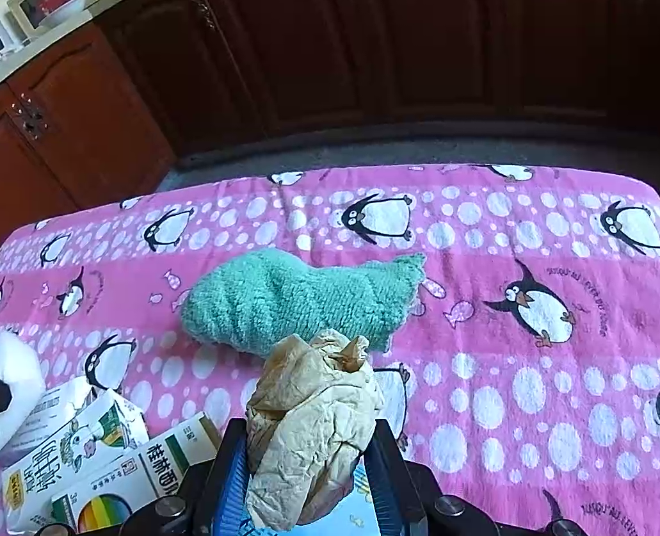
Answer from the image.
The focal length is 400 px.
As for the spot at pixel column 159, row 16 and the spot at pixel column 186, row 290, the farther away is the spot at pixel column 159, row 16.
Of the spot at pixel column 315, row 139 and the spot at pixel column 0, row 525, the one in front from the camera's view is the spot at pixel column 0, row 525.
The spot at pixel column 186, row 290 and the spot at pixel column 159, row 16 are one hundred fourteen centimetres apart.
